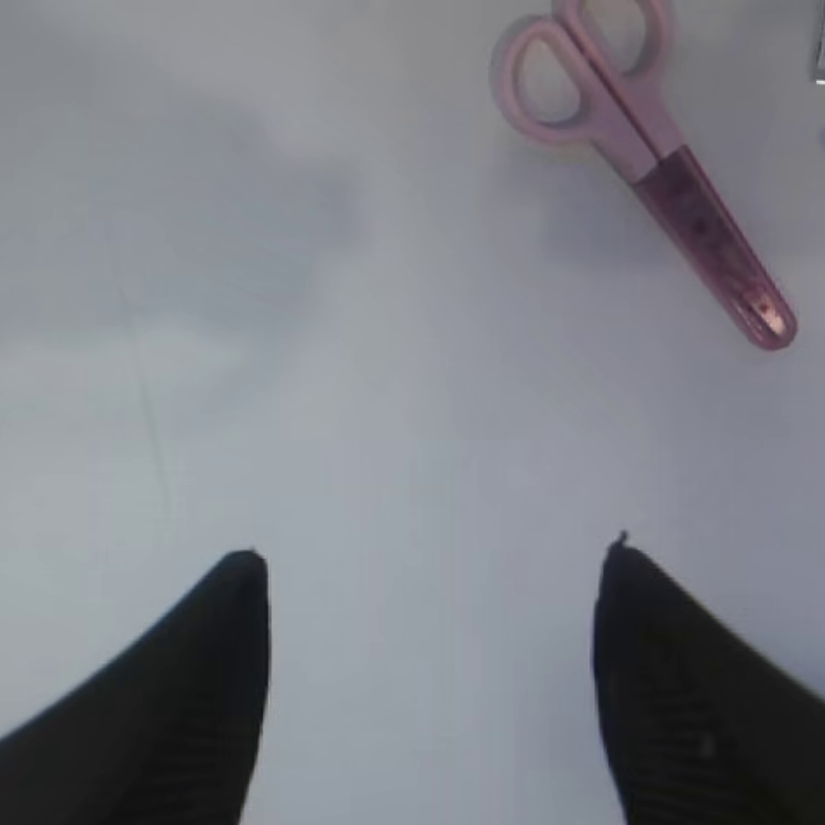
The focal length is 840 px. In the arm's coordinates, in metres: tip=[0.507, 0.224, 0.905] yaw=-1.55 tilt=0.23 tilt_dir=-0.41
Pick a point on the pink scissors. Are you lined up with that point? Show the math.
Pink scissors: pixel (650, 155)
Spot straight below the gripper: (382, 418)
Error right in the image ≈ 0.077 m
Error up in the image ≈ 0.077 m
Image right, in the arm's axes = (cos(yaw), sin(yaw)) = (cos(-1.55), sin(-1.55)) = (0.021, -1.000)
Image up, in the arm's axes = (-sin(yaw), cos(yaw)) = (1.000, 0.021)
Move = error right × image right + error up × image up = 0.077 × (0.021, -1.000) + 0.077 × (1.000, 0.021) = (0.079, -0.075) m
Target = tip + move = (0.507, 0.224) + (0.079, -0.075) = (0.586, 0.149) m
Distance to move = √(0.079² + (-0.075)²) = 0.109 m
Lined up (within 0.02 m)? 0.109 ≥ 0.02, so no
